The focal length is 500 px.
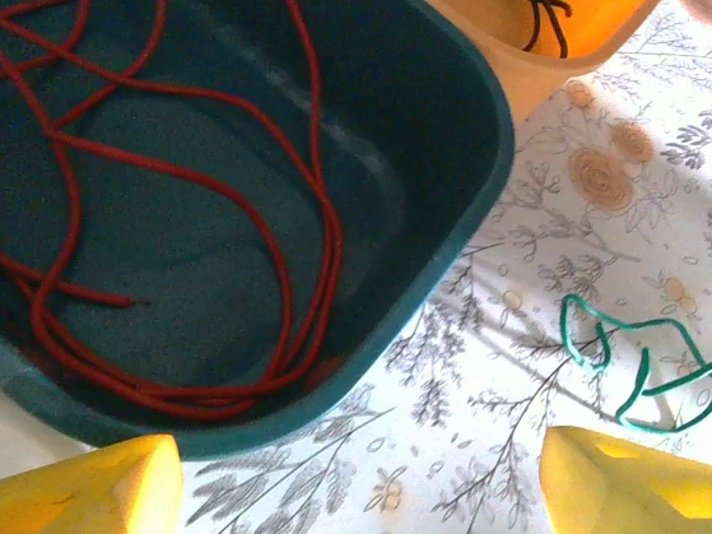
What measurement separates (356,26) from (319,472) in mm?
157

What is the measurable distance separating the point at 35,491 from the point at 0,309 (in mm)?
100

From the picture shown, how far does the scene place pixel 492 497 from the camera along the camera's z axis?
0.574ft

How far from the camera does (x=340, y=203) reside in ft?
0.661

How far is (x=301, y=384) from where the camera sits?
163 millimetres

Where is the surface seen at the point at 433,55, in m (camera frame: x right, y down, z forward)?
(0.027, -0.073, 0.172)

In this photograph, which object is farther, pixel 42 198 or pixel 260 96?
pixel 260 96

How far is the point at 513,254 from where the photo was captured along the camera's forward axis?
22.1 centimetres

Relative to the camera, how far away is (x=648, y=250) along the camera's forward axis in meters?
0.247

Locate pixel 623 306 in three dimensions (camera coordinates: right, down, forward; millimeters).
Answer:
(123, 18, 228)

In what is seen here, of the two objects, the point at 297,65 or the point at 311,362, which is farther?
the point at 297,65

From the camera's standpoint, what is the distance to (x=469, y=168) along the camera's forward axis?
16.9 centimetres

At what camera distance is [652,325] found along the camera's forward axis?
0.749 feet

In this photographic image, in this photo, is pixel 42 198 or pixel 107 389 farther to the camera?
pixel 42 198

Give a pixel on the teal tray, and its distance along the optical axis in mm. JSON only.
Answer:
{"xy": [461, 108], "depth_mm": 173}

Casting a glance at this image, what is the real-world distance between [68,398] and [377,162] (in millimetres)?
153

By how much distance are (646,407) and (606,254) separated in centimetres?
7.2

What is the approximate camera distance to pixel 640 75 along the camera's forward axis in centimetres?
30.5
